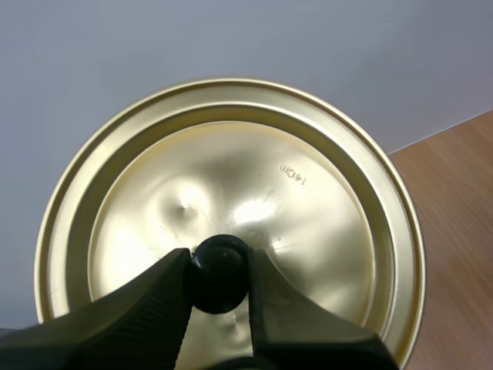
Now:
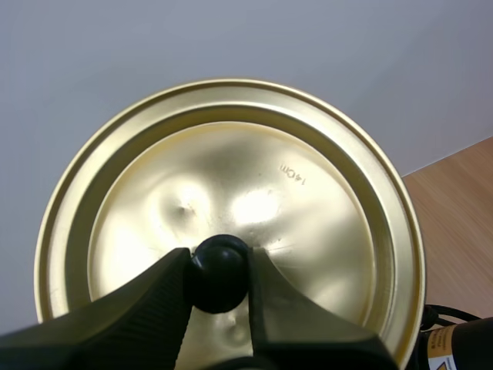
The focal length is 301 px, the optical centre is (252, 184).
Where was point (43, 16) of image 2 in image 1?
out of view
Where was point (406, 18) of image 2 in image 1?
out of view
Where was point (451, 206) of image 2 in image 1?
[465, 174]
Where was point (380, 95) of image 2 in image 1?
[401, 43]
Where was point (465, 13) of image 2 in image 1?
out of view
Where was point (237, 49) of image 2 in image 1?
out of view
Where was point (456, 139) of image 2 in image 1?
[476, 101]
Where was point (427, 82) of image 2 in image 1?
[457, 27]
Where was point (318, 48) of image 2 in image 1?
out of view
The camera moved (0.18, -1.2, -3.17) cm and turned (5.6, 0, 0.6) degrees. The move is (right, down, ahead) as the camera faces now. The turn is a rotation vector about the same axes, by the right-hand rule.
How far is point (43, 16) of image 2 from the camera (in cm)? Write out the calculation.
Same point in image 1: out of view, so can't triangulate
Depth: about 18.7 cm
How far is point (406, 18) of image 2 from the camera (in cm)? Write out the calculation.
Same point in image 1: out of view, so can't triangulate
Depth: about 26.1 cm
